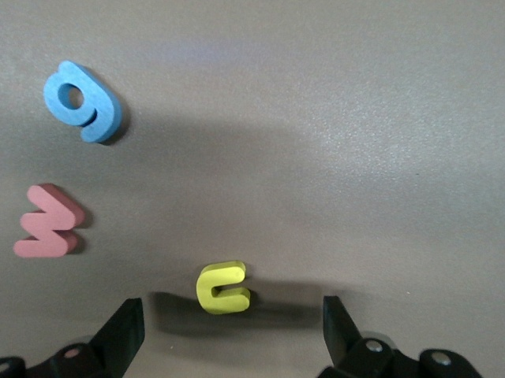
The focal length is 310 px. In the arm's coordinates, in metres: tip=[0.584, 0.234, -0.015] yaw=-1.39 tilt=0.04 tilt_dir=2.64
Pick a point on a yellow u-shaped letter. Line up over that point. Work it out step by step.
Yellow u-shaped letter: at (216, 301)
Spot straight below the gripper: (234, 301)
Offset right in the picture ≈ -0.006 m
Offset up in the picture ≈ 0.009 m
Picture right, in the arm's axes = (cos(yaw), sin(yaw)) = (cos(-1.39), sin(-1.39)) = (0.180, -0.984)
Picture up, in the arm's axes = (-sin(yaw), cos(yaw)) = (0.984, 0.180)
Move = offset right · picture right + offset up · picture up = -0.006 · (0.180, -0.984) + 0.009 · (0.984, 0.180) = (0.008, 0.008) m
Target = tip + move = (0.584, 0.234) + (0.008, 0.008) = (0.592, 0.242) m
Distance to move = √(0.008² + 0.008²) = 0.011 m
Already lined up (within 0.02 m)? 0.011 < 0.02, so yes
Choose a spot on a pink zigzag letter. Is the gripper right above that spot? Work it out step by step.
Pink zigzag letter: at (50, 224)
Spot straight below the gripper: (234, 301)
Offset right in the picture ≈ -0.083 m
Offset up in the picture ≈ 0.048 m
Picture right, in the arm's axes = (cos(yaw), sin(yaw)) = (cos(-1.39), sin(-1.39)) = (0.180, -0.984)
Picture up, in the arm's axes = (-sin(yaw), cos(yaw)) = (0.984, 0.180)
Move = offset right · picture right + offset up · picture up = -0.083 · (0.180, -0.984) + 0.048 · (0.984, 0.180) = (0.032, 0.090) m
Target = tip + move = (0.584, 0.234) + (0.032, 0.090) = (0.616, 0.324) m
Distance to move = √(0.032² + 0.090²) = 0.096 m
Lined up (within 0.02 m)? 0.096 ≥ 0.02, so no
